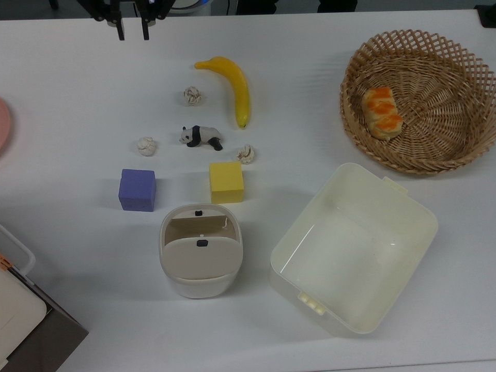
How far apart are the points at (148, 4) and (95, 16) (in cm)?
7.3
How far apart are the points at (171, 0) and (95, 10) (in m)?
0.101
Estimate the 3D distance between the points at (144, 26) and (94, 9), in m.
0.070
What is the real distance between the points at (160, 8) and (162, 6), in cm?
0.4
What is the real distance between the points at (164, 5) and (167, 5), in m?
0.005
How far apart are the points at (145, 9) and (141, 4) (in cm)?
0.9
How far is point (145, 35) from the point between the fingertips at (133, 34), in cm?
2.4
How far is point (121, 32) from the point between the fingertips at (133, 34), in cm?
2.6
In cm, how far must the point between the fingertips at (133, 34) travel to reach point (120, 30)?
2.8
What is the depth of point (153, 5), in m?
0.620
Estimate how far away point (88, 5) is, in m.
0.589
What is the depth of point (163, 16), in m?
0.618
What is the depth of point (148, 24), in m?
0.637
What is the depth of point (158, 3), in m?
0.619
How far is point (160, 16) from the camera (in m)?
0.615
